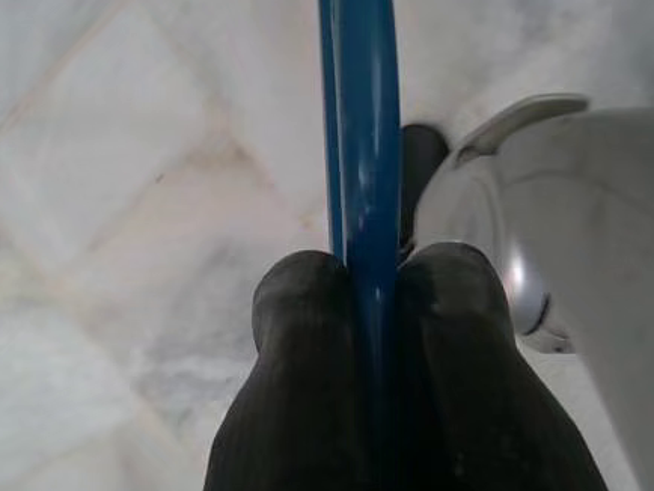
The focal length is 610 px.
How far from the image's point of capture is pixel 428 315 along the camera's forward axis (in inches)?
3.00

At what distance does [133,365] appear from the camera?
0.619 metres

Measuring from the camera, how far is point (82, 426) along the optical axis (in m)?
0.632

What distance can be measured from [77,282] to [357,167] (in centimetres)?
58.6

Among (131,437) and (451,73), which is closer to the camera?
(451,73)

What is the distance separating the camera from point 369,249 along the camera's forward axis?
0.084 m

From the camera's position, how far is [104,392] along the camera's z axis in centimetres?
62.5

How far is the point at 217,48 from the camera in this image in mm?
566

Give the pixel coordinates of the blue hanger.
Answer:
(359, 74)

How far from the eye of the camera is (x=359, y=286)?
8.5cm

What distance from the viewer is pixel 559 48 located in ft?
1.787

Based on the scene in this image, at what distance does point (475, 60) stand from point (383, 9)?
0.506 m

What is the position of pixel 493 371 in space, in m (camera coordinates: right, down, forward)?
(0.019, 0.014, 0.067)

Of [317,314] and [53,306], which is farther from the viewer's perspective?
[53,306]

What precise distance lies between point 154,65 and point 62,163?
0.133 m

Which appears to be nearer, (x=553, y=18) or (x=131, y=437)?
(x=553, y=18)

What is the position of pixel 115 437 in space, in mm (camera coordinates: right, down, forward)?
(-223, 204, 631)

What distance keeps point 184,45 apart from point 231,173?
12.6 cm
